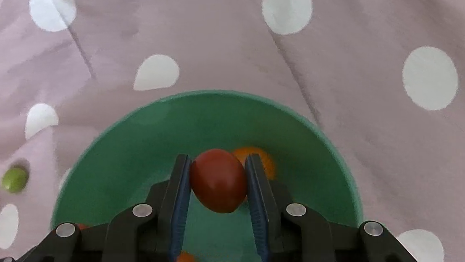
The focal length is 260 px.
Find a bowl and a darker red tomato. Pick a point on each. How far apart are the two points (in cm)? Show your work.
Bowl: pixel (120, 130), depth ≈ 19.8 cm
Darker red tomato: pixel (220, 184), depth ≈ 10.6 cm
Offset across the image ≈ 8.1 cm
Depth offset = 19.8 - 10.6 = 9.2 cm
Distance = √(offset across the image² + depth offset²) = √(8.1² + 9.2²) = 12.3 cm
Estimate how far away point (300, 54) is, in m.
0.291
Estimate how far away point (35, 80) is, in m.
0.314
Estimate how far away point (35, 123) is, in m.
0.331
